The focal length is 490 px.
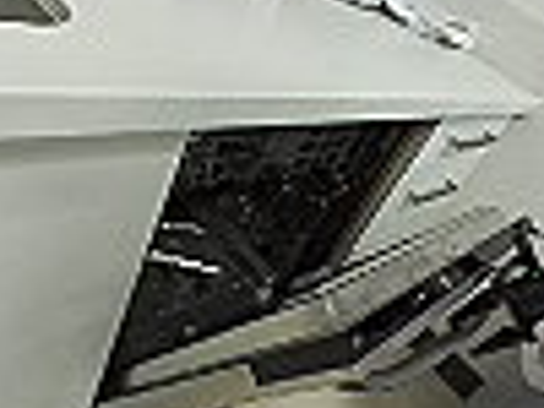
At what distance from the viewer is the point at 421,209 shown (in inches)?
50.66

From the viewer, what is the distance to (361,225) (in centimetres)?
112.6

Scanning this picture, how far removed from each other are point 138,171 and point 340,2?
71.8 cm

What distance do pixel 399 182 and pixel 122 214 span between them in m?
0.650

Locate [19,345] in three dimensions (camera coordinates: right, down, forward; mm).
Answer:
(-324, 183, 654)

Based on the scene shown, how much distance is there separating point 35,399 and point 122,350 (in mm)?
138

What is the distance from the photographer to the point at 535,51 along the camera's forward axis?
129.2cm

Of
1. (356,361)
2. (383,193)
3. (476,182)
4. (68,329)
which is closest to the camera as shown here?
(356,361)

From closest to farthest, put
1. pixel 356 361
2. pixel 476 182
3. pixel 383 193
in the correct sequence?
pixel 356 361 → pixel 383 193 → pixel 476 182

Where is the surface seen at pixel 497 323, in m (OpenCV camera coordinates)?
(0.298, 0.158, 0.630)

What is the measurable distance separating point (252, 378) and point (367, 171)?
58.2cm

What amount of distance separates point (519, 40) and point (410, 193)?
1.863 feet

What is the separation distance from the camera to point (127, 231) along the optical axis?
2.011ft

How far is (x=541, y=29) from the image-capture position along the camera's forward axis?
1276 mm

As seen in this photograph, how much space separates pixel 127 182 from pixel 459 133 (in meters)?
0.776

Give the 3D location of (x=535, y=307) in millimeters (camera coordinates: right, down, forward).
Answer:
(363, 143, 654)

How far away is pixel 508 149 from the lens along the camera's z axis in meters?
1.380

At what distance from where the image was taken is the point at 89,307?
677mm

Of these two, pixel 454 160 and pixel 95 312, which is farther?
pixel 454 160

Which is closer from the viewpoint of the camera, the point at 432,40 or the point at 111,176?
the point at 111,176

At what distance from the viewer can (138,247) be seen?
0.646 meters

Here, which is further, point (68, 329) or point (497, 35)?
point (497, 35)

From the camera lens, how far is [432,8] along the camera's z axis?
1.321 metres
